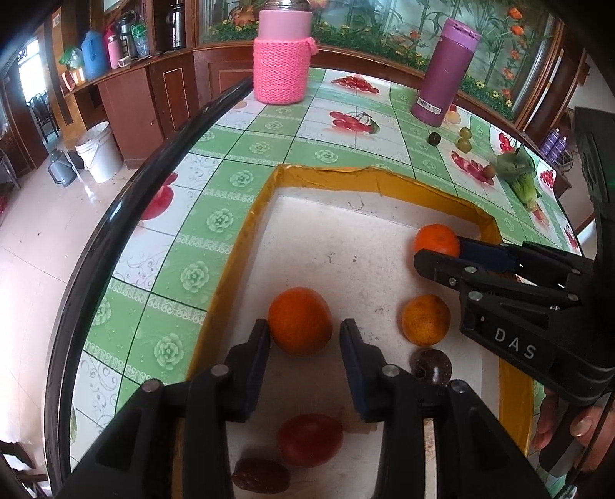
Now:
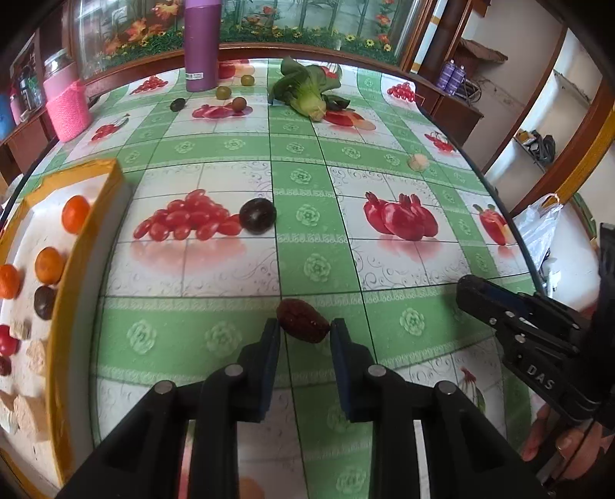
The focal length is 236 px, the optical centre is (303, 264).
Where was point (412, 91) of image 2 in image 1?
[552, 178]
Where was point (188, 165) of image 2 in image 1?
hidden
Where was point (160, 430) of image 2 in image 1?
on the gripper
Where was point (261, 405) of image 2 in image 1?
on the gripper
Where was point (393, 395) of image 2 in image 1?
on the gripper
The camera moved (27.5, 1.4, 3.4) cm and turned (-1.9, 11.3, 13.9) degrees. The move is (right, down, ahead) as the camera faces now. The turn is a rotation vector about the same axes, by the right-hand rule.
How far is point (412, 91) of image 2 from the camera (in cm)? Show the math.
Match in image 1: (552, 178)
Lens distortion: too large to triangulate
Estimated depth: about 40.7 cm
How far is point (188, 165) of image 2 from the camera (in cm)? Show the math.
Match in image 1: hidden, so can't triangulate
Estimated depth: about 20.1 cm
